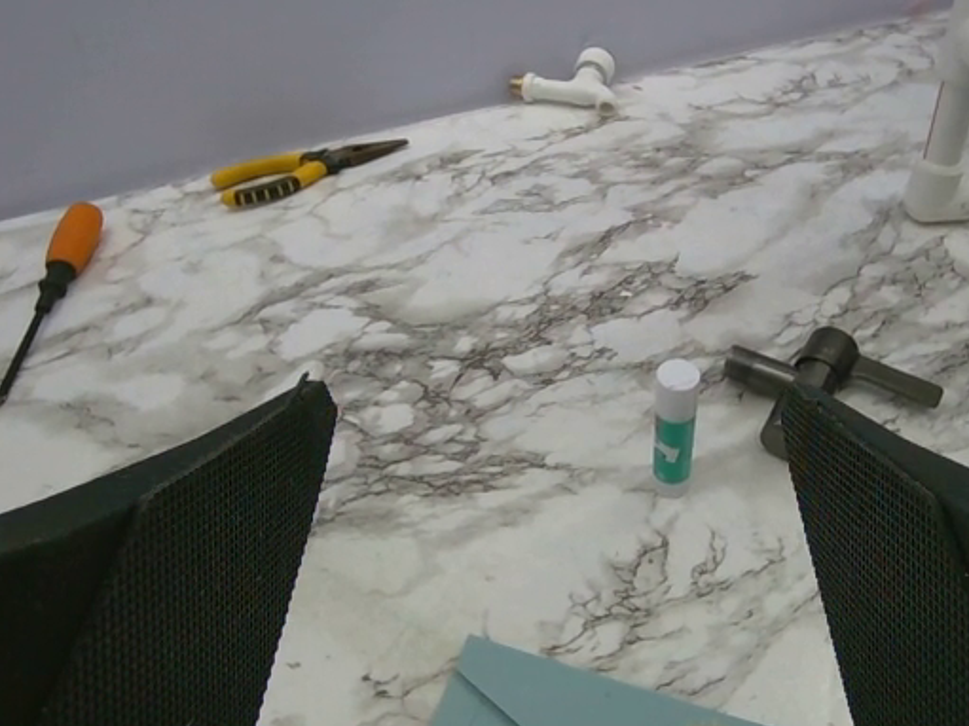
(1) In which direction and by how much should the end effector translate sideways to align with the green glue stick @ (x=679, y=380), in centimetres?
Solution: 4.7 cm to the right
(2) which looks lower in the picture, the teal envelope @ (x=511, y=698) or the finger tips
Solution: the teal envelope @ (x=511, y=698)
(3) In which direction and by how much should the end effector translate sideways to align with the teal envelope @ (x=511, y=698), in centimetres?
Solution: 2.6 cm to the left
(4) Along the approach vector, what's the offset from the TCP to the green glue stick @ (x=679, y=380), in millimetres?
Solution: 106 mm
